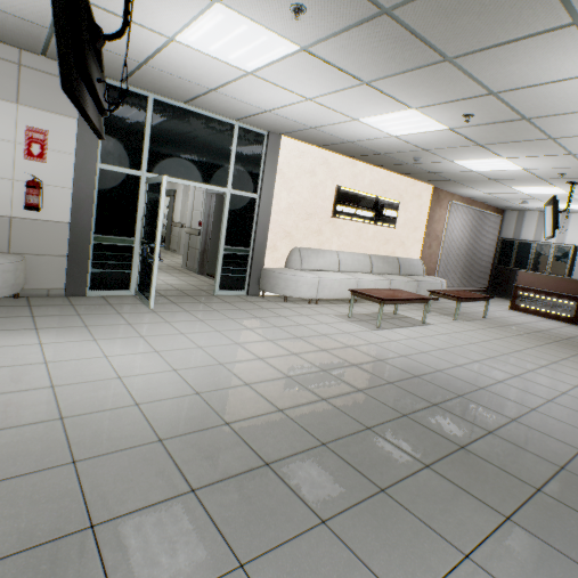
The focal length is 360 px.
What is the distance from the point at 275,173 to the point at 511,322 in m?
6.62

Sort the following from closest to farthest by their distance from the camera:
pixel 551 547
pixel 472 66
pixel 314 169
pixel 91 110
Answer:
1. pixel 551 547
2. pixel 91 110
3. pixel 472 66
4. pixel 314 169

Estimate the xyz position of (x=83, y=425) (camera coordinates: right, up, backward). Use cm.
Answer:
(-136, -90, -241)

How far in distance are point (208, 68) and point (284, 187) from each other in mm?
3337

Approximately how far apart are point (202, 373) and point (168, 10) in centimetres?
338

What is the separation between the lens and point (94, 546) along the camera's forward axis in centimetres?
161

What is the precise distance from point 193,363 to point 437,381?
2715 mm

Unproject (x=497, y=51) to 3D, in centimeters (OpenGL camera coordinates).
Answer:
(187, 214, -325)

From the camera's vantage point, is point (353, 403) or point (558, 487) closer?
point (558, 487)

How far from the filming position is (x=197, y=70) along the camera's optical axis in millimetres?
4397

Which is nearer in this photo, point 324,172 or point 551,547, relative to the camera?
point 551,547

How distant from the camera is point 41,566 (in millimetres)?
1489

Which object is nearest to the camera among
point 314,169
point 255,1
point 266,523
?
point 266,523

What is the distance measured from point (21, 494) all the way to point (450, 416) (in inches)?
127

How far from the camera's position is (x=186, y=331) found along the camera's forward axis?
183 inches

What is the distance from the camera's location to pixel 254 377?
3.59 meters

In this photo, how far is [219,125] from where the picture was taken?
251 inches

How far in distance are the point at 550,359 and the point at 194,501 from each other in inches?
242

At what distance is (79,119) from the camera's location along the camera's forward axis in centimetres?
495

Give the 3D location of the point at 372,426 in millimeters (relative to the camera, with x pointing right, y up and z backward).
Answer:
(655, -1091, -3026)

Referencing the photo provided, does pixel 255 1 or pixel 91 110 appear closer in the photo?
pixel 91 110

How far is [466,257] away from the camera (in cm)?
1282

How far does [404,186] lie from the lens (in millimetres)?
10020
